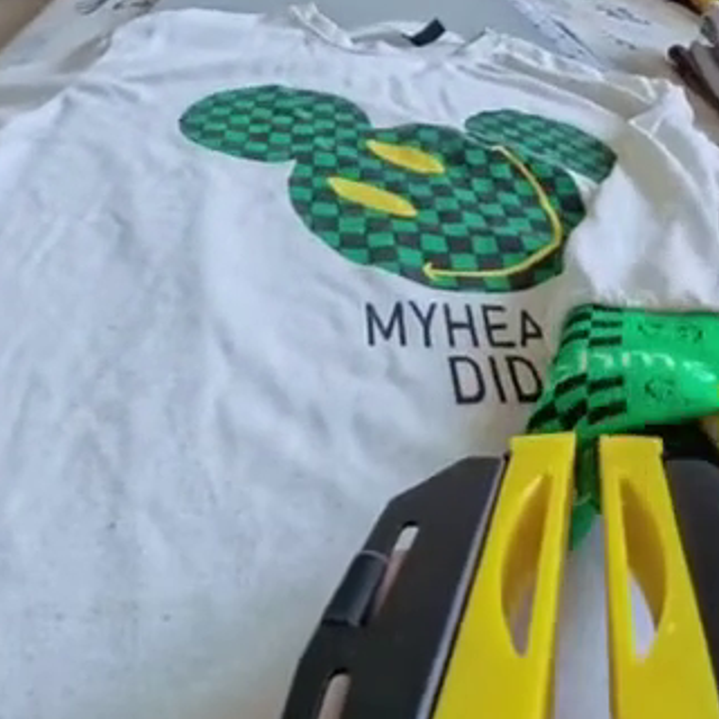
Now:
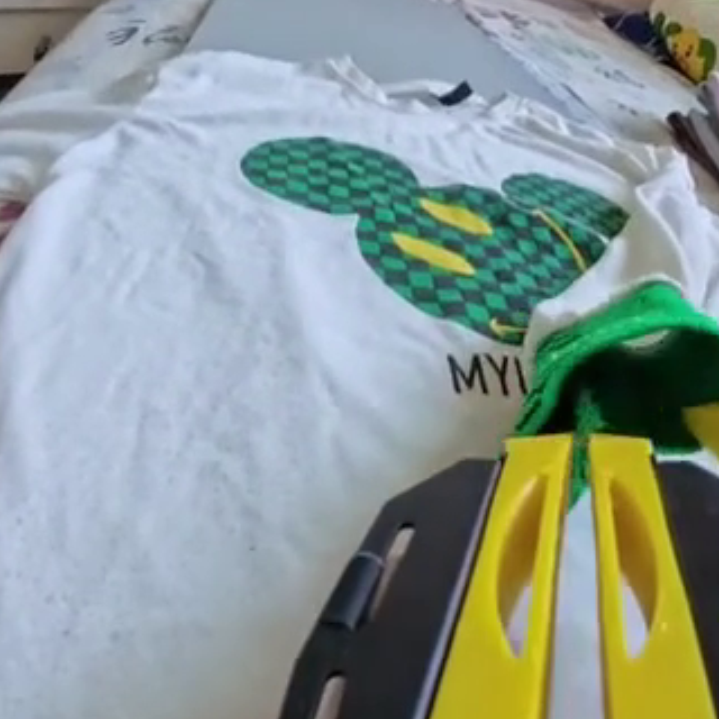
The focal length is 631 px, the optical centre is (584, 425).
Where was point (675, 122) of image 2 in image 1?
[676, 55]
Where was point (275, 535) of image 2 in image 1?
[138, 509]
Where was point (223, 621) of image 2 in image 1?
[75, 603]
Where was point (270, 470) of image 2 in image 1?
[146, 438]
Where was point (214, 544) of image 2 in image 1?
[78, 520]
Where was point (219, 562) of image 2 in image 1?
[79, 540]
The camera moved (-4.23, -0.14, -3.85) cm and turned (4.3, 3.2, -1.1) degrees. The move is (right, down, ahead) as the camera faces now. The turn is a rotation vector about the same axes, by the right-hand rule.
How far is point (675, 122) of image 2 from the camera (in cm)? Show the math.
Same point in image 1: (676, 55)
Lens distortion: too large to triangulate
Depth by eye: about 87.3 cm
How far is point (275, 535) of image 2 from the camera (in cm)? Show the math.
Same point in image 1: (138, 509)
Lens distortion: too large to triangulate
Depth by eye: about 19.0 cm
